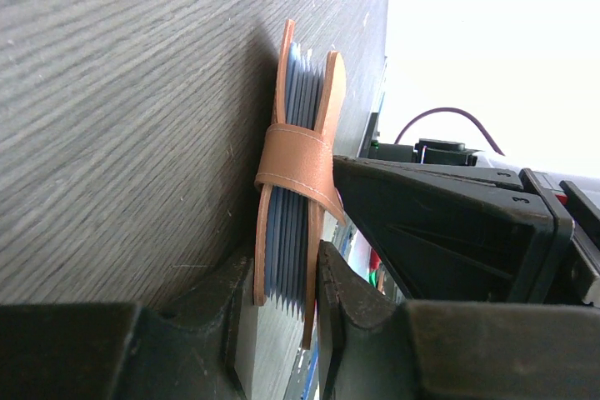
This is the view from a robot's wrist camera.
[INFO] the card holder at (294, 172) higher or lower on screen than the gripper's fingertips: higher
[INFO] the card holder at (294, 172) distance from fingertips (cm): 3.9
